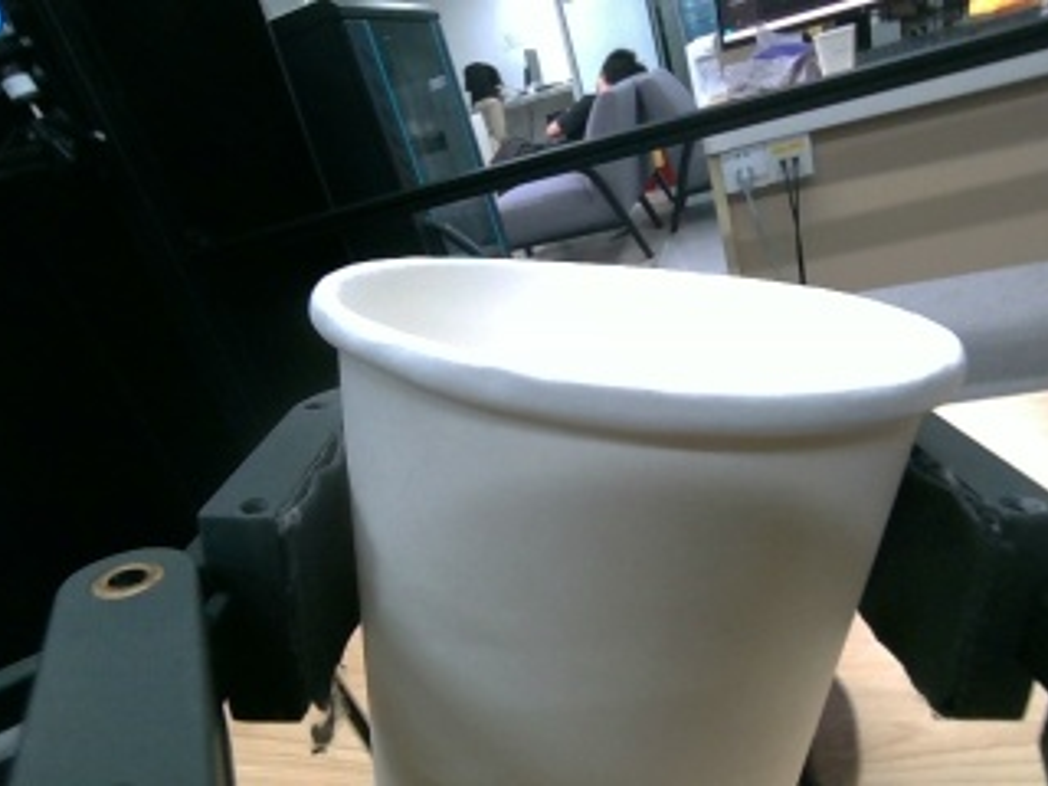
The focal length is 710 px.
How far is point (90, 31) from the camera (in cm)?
119.9
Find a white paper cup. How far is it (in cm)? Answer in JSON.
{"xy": [633, 430], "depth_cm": 5.4}
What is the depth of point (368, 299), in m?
0.089
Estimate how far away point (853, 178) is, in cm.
138.0
